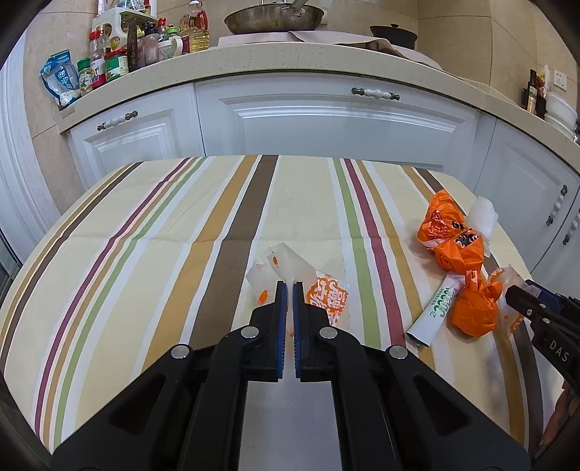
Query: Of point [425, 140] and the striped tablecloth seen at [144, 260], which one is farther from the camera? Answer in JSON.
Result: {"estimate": "point [425, 140]"}
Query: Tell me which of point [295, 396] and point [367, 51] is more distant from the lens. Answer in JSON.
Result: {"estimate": "point [367, 51]"}
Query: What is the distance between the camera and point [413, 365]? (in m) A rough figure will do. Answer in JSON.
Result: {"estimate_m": 0.05}
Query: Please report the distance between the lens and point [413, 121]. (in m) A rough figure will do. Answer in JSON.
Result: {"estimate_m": 0.46}
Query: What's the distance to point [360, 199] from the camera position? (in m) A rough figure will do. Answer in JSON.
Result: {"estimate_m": 0.28}
